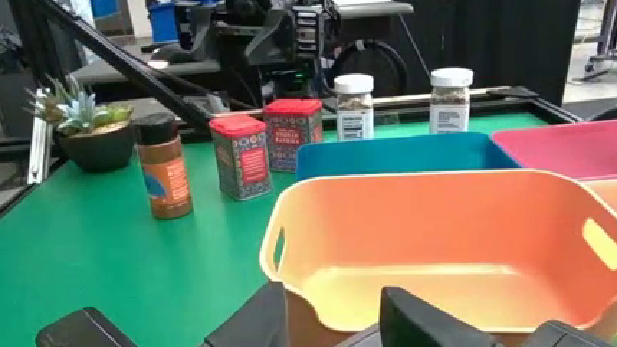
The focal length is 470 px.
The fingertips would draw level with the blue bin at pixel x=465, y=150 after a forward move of 36.9 centimeters.
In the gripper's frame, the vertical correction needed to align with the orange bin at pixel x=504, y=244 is 8.4 centimeters down.
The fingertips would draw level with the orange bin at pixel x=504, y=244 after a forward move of 23.0 centimeters.
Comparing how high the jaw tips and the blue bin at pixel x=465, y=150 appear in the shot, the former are lower.
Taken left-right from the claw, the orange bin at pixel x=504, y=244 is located 15.2 centimeters right.
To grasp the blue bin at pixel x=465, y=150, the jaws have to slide right.
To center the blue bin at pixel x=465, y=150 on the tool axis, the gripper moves 16.6 centimeters right and 4.1 centimeters down.
